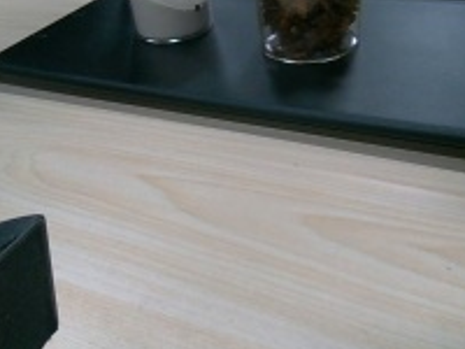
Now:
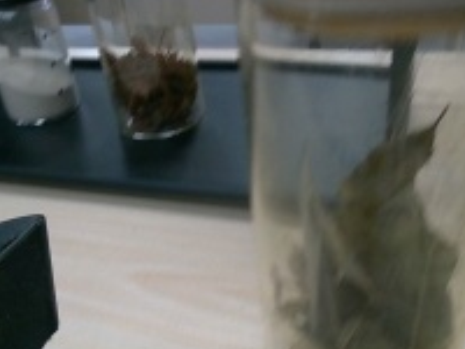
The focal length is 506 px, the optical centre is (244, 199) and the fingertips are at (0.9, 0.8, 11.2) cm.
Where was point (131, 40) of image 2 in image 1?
out of view
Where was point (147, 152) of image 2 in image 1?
[297, 78]
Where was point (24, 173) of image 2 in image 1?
[164, 94]
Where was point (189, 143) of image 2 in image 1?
[347, 70]
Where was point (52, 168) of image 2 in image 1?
[191, 91]
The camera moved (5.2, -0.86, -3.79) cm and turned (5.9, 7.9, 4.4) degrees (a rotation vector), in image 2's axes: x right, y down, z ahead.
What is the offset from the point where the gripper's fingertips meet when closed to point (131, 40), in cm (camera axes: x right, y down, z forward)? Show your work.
In image 1: out of view, so can't triangulate
Estimated depth ≈ 31.8 cm
Right of the camera = (x - centre x) · depth / focal length = (131 - 244) · 31.8 / 506 = -7.1 cm
Down from the camera = (y - centre y) · depth / focal length = (40 - 199) · 31.8 / 506 = -10.0 cm
Offset = (right, down, depth) - fingertips = (-7.1, -10.0, 31.8) - (0.9, 0.8, 11.2) = (-8.0, -10.8, 20.6) cm
Would the fingertips close on that exact spot? no
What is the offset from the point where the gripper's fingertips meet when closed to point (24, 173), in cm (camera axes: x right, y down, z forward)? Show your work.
In image 1: (164, 94)
Lens distortion: small
With the camera's turn undone = (164, 94) rotated by (-5.9, -7.9, -4.4) degrees = (86, 154)
Parallax in x = 86 - 24 = 62 px
Pixels from centre = 86 - 244 = -158 px
Depth = (focal length · move right - pixels from centre · move ahead) / parallax = (506 · 5.2 - (-158) · (-3.79)) / 62 = (2631.2 - 598.82) / 62 = 2032.38 / 62 = 32.8 cm
Right of the camera = (x - centre x) · depth / focal length = (24 - 244) · 32.8 / 506 = -14.3 cm
Down from the camera = (y - centre y) · depth / focal length = (173 - 199) · 32.8 / 506 = -1.7 cm
Offset = (right, down, depth) - fingertips = (-14.3, -1.7, 32.8) - (0.9, 0.8, 11.2) = (-15.2, -2.5, 21.6) cm
Would the fingertips close on that exact spot? no
